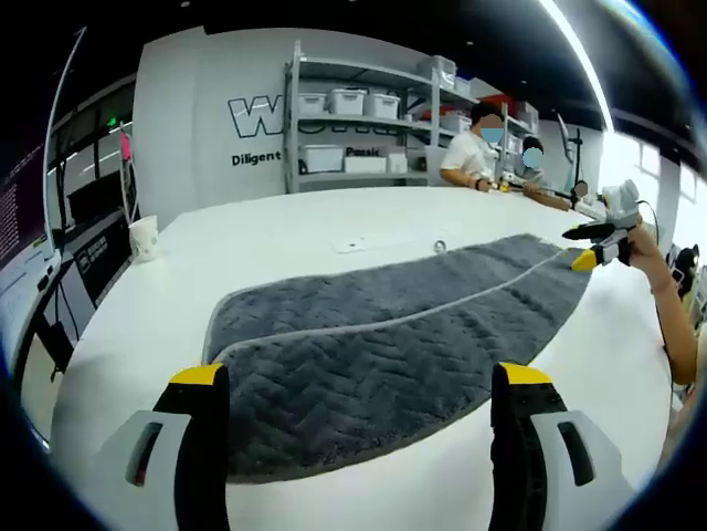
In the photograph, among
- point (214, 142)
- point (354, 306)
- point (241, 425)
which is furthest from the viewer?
point (214, 142)

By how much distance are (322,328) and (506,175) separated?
171.4cm

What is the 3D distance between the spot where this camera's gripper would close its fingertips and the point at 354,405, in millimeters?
49

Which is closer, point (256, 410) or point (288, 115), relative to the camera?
point (256, 410)

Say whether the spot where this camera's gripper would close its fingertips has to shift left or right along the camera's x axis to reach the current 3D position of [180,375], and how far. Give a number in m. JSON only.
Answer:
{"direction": "left", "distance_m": 0.079}

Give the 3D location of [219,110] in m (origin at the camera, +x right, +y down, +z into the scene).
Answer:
(-1.413, -1.577, 1.685)

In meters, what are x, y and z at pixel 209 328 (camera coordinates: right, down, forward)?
(-0.154, 0.065, 0.202)

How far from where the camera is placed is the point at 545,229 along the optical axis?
1.895ft

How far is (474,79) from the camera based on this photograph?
2.680 m

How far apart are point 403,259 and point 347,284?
0.381ft

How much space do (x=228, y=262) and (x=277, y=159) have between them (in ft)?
7.485

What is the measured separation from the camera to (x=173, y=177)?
1.645 m

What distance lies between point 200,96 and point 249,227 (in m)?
2.314

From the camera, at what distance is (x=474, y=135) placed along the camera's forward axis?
1286 millimetres

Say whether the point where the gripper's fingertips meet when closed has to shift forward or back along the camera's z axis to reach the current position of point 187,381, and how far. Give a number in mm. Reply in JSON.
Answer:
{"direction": "back", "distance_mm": 51}

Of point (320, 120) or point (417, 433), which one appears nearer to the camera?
point (417, 433)

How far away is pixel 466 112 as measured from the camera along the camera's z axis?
2.673 m

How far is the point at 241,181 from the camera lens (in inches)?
84.33

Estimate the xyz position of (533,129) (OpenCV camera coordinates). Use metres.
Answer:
(3.389, -2.620, 3.020)

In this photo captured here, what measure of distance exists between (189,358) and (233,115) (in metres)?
2.554

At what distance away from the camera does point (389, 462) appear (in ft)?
0.345

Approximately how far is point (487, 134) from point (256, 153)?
84.43 inches

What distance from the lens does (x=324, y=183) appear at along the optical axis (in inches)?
95.36

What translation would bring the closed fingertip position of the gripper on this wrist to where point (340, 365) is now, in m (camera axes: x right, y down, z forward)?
(-0.011, 0.029, 0.050)

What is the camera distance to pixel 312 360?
0.176 m

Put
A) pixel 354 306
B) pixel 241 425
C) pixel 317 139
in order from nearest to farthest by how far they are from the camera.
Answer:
pixel 241 425 → pixel 354 306 → pixel 317 139
